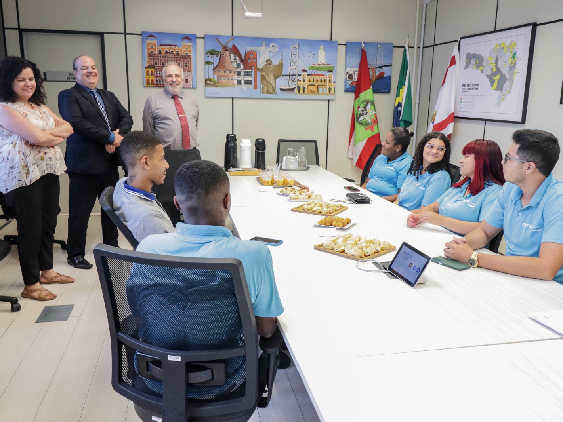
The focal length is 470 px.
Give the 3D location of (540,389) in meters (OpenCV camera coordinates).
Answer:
(0.63, 0.43, 1.12)

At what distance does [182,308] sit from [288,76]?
4.72 metres

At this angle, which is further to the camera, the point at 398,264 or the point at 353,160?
the point at 353,160

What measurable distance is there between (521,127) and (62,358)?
3879 millimetres

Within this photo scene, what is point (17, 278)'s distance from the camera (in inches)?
141

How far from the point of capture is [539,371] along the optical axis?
1194 mm

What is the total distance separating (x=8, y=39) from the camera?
16.2ft

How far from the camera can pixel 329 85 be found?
565cm

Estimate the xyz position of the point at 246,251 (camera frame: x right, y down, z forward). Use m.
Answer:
(-0.10, 0.11, 1.32)

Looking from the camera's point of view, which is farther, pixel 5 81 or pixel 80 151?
pixel 80 151

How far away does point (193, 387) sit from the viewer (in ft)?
4.31

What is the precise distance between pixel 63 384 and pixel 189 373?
1.36 m

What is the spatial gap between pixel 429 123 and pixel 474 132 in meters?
0.76

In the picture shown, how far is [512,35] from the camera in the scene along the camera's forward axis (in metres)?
4.08

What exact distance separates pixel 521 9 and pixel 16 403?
4601 mm

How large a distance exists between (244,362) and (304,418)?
0.92 m

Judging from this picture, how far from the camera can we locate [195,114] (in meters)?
4.53

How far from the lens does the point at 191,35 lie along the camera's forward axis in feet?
17.1

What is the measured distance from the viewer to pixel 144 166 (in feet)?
7.25

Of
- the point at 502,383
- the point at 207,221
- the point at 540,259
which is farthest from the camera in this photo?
the point at 540,259

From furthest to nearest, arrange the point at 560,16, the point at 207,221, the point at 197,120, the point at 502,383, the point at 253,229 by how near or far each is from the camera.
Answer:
the point at 197,120
the point at 560,16
the point at 253,229
the point at 207,221
the point at 502,383

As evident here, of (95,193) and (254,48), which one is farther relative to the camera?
(254,48)

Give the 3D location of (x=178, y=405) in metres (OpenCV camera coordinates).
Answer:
(-0.27, 0.52, 1.26)
